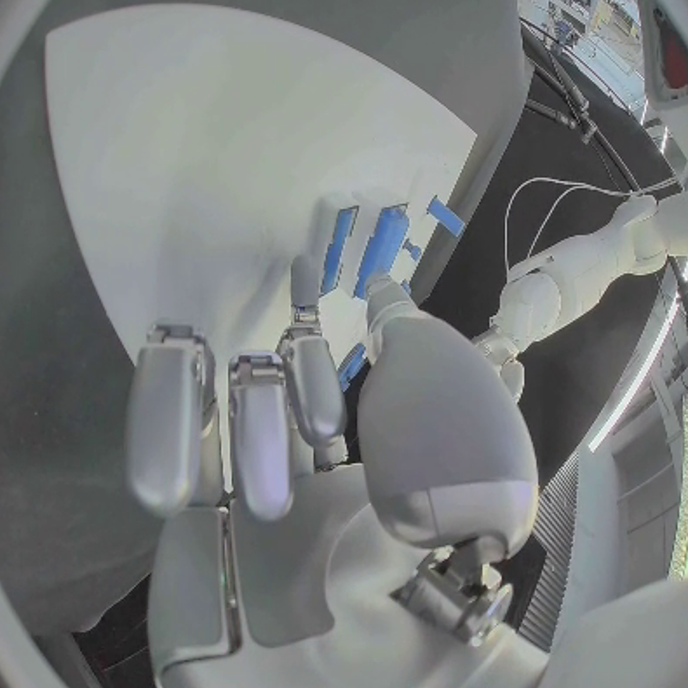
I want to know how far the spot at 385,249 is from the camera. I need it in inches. 6.3 inches
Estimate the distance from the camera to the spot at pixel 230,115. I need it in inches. 2.4 inches
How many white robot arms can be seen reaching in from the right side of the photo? One white robot arm reaches in from the right.
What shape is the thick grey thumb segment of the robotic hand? A rounded, egg-like shape
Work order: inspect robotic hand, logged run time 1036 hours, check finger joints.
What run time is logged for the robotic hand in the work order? 1036 hours
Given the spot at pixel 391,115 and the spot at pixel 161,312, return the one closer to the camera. the spot at pixel 161,312
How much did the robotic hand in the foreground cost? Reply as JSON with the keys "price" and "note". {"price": null, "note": "The photo can't show what the robotic hand cost."}
